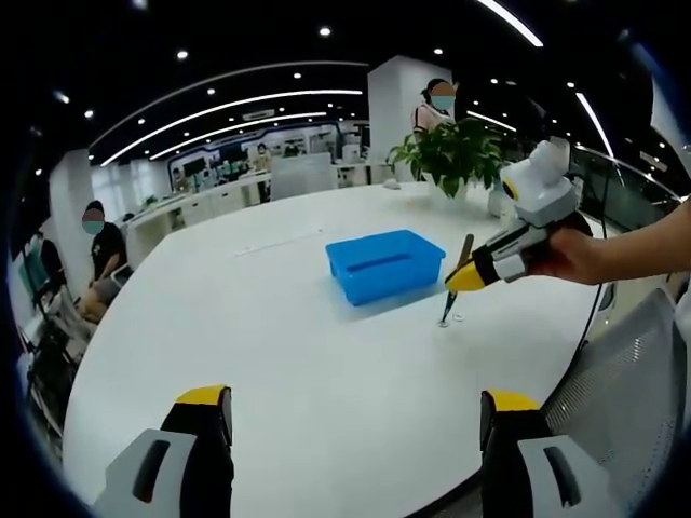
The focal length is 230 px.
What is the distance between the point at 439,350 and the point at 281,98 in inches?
194.63

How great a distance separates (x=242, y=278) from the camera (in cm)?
41.8

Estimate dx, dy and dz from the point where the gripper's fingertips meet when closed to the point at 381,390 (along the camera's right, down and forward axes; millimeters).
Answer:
(22, 56, 100)

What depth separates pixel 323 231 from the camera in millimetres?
599

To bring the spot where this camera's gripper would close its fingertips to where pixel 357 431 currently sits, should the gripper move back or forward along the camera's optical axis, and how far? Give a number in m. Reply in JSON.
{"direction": "forward", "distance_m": 0.063}

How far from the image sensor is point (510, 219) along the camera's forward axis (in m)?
0.609

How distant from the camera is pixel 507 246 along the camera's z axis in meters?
0.204

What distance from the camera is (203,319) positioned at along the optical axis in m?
0.316

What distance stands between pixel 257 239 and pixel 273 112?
4.669m

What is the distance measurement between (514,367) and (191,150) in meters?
5.746

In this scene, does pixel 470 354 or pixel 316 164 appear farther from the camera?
pixel 316 164

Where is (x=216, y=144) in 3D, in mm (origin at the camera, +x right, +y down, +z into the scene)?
(-3012, -2900, 3576)

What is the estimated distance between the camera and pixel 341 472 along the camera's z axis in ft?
0.470

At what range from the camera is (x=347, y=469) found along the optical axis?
0.145 m

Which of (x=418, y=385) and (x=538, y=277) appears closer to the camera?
(x=418, y=385)

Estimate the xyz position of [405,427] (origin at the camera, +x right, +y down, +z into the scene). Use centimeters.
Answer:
(4.5, 13.9, 17.7)

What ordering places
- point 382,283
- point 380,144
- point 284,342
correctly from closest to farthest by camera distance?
1. point 284,342
2. point 382,283
3. point 380,144

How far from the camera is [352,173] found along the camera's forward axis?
3.201m

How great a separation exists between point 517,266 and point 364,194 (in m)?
0.861

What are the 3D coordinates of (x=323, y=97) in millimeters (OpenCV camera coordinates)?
(-692, -3743, 3577)

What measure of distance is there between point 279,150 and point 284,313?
4.903 meters

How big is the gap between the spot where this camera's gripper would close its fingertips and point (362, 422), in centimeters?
10.4

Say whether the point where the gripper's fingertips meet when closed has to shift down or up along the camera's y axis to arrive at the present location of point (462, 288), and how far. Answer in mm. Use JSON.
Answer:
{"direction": "up", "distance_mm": 48}

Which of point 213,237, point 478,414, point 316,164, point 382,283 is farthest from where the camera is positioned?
point 316,164

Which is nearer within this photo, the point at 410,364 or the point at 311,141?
the point at 410,364

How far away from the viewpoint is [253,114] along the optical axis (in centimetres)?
340.6

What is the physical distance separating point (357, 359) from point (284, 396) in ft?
0.306
